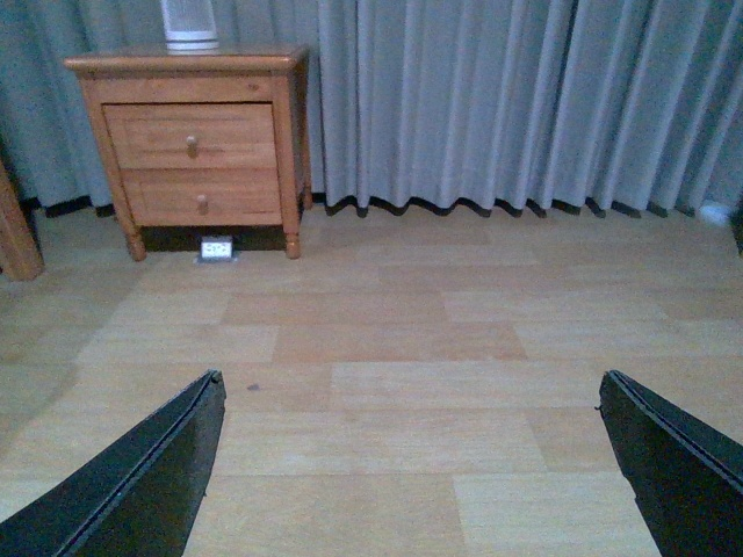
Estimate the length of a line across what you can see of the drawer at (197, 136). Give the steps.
Real size ≈ 38.0 cm
Opposite edges: (110, 136), (273, 136)
Size in the image = 273 - 110 = 163 px
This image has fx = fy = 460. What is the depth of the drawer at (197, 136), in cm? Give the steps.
Distance from the camera = focal length × real size / size in the image = 460 × 38.0 / 163 = 107.2 cm
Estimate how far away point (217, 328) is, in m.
1.011
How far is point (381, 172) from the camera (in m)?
1.424
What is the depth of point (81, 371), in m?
0.889
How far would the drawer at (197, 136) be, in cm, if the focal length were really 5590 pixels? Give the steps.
Distance from the camera = focal length × real size / size in the image = 5590 × 38.0 / 163 = 1303.2 cm
